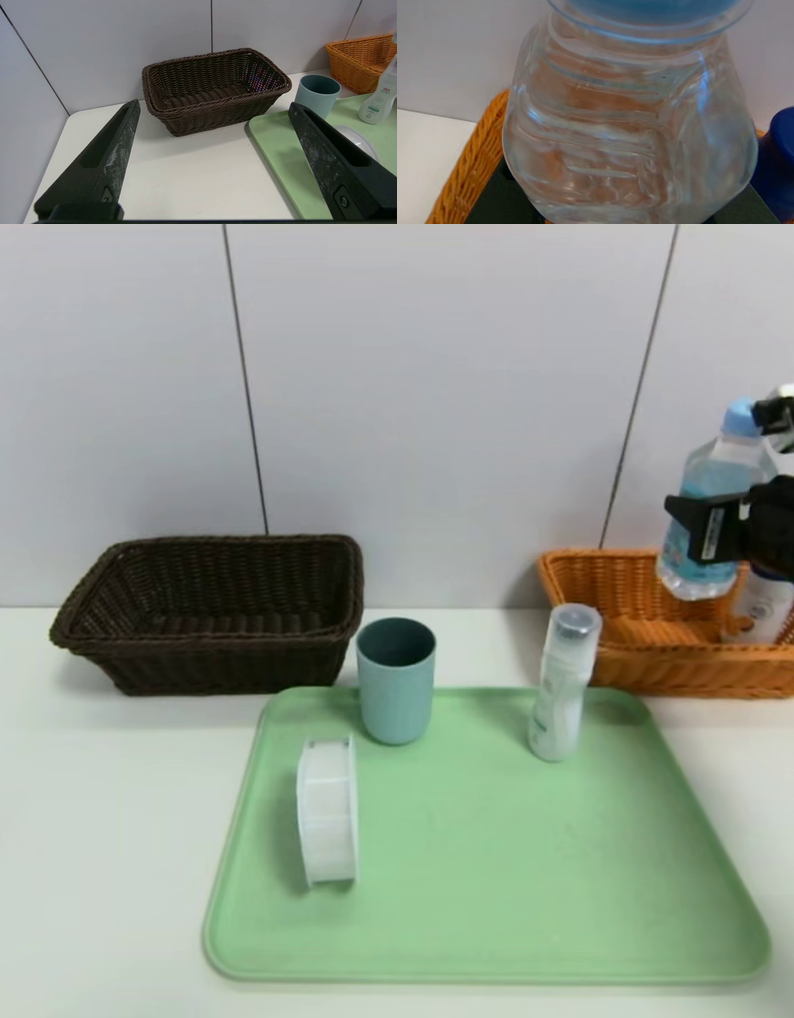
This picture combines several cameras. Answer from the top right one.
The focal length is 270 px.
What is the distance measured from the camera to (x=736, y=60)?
0.23 metres

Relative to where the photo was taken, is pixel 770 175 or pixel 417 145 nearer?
pixel 770 175

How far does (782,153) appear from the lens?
139 mm

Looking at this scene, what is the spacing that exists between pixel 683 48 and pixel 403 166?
33.1 cm

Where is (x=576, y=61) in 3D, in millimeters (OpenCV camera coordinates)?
(-16, -41, 219)

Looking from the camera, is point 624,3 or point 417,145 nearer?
point 624,3

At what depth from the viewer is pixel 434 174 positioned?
0.30 metres

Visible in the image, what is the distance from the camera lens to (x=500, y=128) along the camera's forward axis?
0.26 m

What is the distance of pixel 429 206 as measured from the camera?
276mm

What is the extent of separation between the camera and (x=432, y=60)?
0.892 feet

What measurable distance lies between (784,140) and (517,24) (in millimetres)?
206

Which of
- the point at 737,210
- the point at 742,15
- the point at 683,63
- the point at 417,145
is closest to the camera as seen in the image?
the point at 737,210

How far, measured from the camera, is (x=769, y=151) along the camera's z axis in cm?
14.6

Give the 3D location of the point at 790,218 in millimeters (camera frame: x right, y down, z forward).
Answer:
(116, 64, 163)

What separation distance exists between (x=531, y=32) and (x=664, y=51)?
11.4 cm

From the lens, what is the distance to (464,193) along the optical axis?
0.21 m

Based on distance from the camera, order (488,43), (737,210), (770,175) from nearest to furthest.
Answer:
(737,210) < (770,175) < (488,43)

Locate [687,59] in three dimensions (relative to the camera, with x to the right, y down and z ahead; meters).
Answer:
(0.076, -0.044, 0.225)

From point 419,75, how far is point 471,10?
12.7cm

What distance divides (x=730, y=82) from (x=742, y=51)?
0.099 ft

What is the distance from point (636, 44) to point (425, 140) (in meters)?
0.29

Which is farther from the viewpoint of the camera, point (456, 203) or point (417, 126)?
point (417, 126)

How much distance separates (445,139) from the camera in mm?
331
